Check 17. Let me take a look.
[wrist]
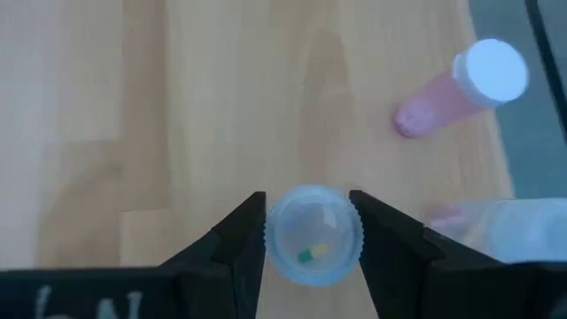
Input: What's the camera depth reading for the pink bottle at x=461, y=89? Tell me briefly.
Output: Its depth is about 12.0 cm.
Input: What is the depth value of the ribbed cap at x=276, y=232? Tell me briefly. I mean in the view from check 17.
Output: I'd say 8.9 cm.
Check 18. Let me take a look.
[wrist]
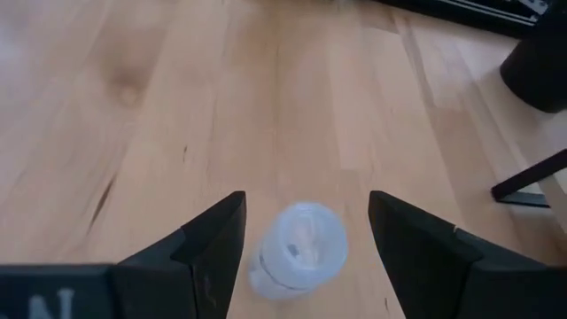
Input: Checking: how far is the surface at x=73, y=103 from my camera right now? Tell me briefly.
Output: Looks like 18.5 cm.
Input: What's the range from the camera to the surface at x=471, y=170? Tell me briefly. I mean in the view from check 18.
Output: Around 24.0 cm.
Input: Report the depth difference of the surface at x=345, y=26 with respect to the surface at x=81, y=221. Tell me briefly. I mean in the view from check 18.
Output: Estimated 15.8 cm.
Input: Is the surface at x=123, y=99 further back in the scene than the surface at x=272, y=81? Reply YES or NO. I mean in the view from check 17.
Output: YES
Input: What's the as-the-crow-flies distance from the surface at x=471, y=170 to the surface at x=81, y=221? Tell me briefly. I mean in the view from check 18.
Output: About 28.1 cm apart.
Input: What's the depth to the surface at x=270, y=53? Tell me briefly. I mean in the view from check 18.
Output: Its depth is about 25.6 cm.
